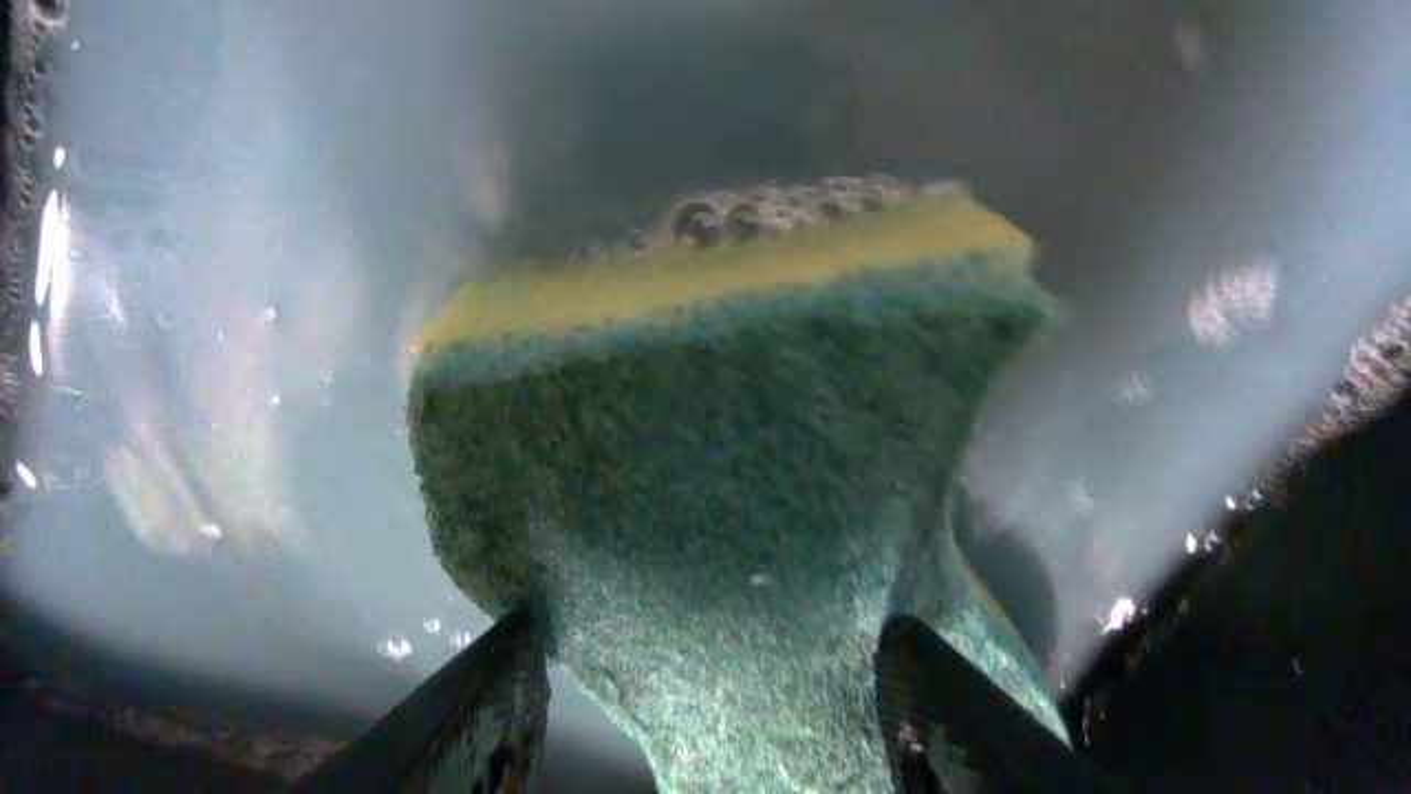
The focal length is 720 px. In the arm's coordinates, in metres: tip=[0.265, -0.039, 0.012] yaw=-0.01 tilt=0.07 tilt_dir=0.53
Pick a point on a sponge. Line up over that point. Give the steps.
Sponge: pixel (693, 409)
Going straight down, the gripper lands at: (703, 649)
Error right in the image ≈ -0.002 m
Error up in the image ≈ 0.037 m
Image right, in the arm's axes = (cos(yaw), sin(yaw)) = (cos(-0.01), sin(-0.01)) = (1.000, -0.010)
Image up, in the arm's axes = (-sin(yaw), cos(yaw)) = (0.010, 1.000)
Move = error right × image right + error up × image up = -0.002 × (1.000, -0.010) + 0.037 × (0.010, 1.000) = (-0.002, 0.037) m
Goal = tip + move = (0.265, -0.039) + (-0.002, 0.037) = (0.263, -0.002) m
Distance to move = √((-0.002)² + 0.037²) = 0.037 m
Already lined up (within 0.02 m)? 0.037 ≥ 0.02, so no
